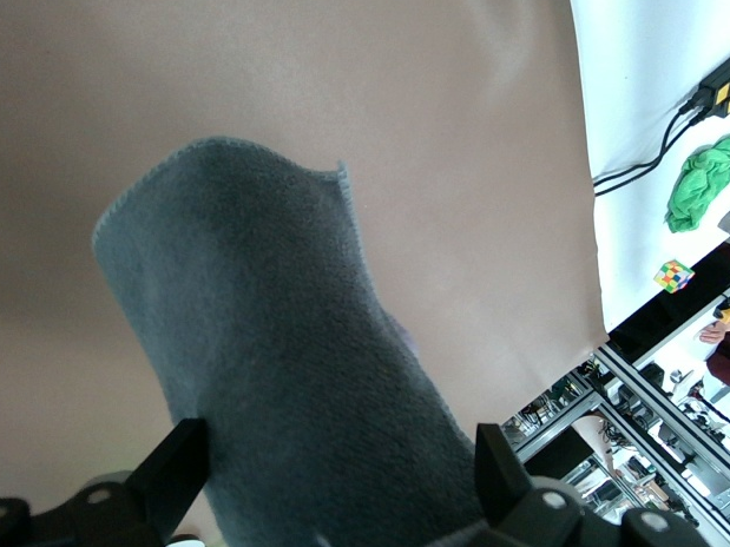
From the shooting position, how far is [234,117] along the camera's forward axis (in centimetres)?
39.0

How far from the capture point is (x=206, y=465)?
150 millimetres

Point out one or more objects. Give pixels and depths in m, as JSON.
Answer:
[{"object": "towel", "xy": [283, 375], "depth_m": 0.146}]

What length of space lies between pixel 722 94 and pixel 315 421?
86.6 cm

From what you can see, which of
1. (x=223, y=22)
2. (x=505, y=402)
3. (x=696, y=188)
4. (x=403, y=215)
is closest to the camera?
(x=223, y=22)

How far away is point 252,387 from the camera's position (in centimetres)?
14.7

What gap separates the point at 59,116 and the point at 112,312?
199mm

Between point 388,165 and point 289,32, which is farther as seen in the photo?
point 388,165

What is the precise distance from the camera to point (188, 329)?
0.537 ft

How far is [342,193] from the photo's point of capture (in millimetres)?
195

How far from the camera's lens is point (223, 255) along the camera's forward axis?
0.16 m

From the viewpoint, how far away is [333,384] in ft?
0.47

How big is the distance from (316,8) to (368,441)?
353mm

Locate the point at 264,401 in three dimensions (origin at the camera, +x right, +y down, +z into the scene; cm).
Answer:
(-3.2, 4.0, 14.4)

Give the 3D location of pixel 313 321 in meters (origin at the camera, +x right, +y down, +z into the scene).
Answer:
(-0.017, 0.016, 0.154)

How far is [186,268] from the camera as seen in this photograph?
16.7cm

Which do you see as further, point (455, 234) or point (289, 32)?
point (455, 234)

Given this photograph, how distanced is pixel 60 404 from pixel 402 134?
18.53 inches
